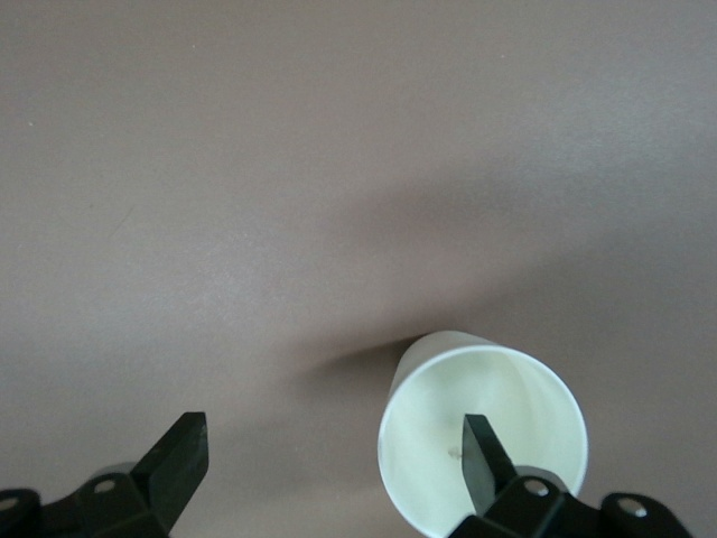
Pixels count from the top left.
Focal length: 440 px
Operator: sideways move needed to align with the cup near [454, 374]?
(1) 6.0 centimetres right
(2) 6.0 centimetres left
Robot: (1)
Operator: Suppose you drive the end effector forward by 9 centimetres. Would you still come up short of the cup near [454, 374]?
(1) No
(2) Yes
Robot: (1)
